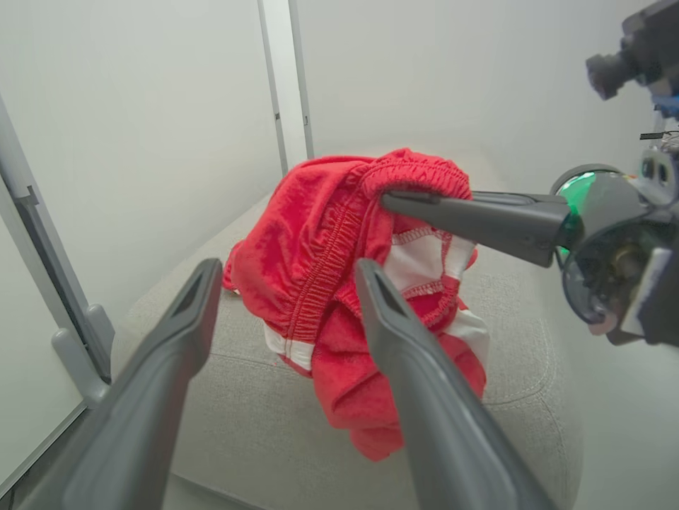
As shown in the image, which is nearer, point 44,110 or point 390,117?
point 44,110

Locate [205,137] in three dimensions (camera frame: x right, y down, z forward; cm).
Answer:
(-39.6, -35.1, 97.6)

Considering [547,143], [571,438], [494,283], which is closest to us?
[571,438]

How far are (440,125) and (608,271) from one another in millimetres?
1202

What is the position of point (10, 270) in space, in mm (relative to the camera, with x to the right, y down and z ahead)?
(-540, 26, 498)

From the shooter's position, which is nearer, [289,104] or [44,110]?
[44,110]

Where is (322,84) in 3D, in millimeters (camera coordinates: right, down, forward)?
(-60, -611, 1216)

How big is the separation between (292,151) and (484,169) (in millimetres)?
787

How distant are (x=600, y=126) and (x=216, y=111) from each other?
1227 mm

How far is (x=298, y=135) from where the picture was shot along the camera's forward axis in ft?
4.457

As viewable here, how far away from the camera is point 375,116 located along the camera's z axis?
4.078 feet

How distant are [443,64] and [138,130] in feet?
3.089

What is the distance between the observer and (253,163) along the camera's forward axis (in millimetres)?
1265

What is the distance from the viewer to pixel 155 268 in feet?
2.679

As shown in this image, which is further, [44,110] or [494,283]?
[44,110]

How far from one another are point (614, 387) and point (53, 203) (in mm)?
1091

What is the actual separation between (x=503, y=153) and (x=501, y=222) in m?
1.232

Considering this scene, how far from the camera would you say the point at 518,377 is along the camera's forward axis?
31.4cm

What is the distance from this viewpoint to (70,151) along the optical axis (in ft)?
1.911

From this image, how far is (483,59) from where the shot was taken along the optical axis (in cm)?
109.7

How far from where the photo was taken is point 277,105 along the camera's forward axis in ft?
4.393

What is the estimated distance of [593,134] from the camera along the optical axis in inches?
46.45

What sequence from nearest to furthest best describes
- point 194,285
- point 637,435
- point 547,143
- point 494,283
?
point 194,285, point 494,283, point 637,435, point 547,143
